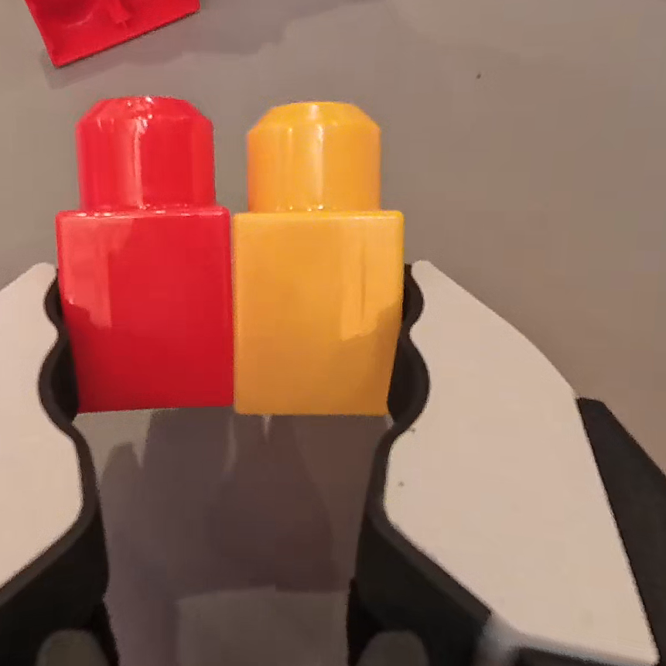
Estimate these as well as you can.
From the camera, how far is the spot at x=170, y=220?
Maybe 108 millimetres.
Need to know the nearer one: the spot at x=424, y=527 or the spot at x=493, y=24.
Looks like the spot at x=424, y=527.
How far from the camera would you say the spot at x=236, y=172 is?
About 214 millimetres.
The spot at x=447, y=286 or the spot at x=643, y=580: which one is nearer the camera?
The spot at x=643, y=580 is nearer the lens.
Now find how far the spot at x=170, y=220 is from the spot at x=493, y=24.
193 millimetres
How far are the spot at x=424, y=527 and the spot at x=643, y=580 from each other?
I get 22 millimetres.
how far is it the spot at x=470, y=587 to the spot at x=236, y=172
Around 175 millimetres, point to point.
